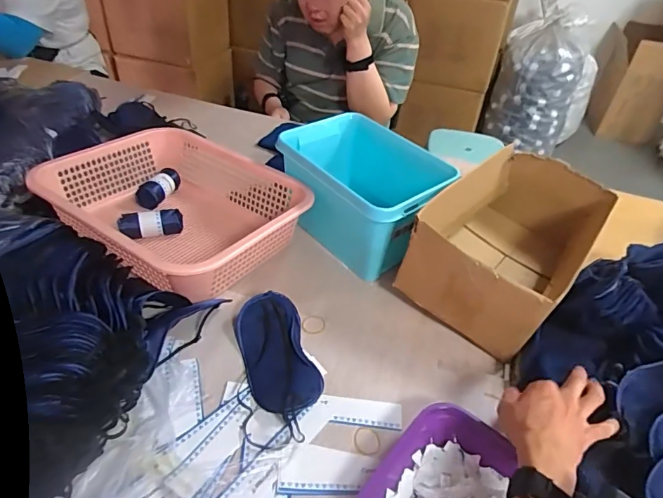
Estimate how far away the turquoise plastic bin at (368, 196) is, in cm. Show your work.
Endpoints: (279, 134), (413, 226)
True span ≈ 27.9 cm
Apparent span = √((413 − 279)² + (226 − 134)²) = 163 px
Focal length ≈ 460 px
Distance from the camera = focal length × true span ÷ apparent span = 460 × 27.9 ÷ 163 = 78.7 cm
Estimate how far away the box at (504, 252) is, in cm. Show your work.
Endpoints: (554, 159), (444, 323)
True span ≈ 31.4 cm
Apparent span = √((554 − 444)² + (323 − 159)²) = 197 px
Distance from the camera = focal length × true span ÷ apparent span = 460 × 31.4 ÷ 197 = 73.3 cm
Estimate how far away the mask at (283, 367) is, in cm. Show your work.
Endpoints: (248, 299), (304, 439)
True span ≈ 19.2 cm
Apparent span = √((304 − 248)² + (439 − 299)²) = 151 px
Distance from the camera = focal length × true span ÷ apparent span = 460 × 19.2 ÷ 151 = 58.5 cm
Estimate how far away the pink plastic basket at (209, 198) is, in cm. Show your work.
Endpoints: (53, 159), (272, 257)
True span ≈ 39.7 cm
Apparent span = √((272 − 53)² + (257 − 159)²) = 240 px
Distance from the camera = focal length × true span ÷ apparent span = 460 × 39.7 ÷ 240 = 76.1 cm
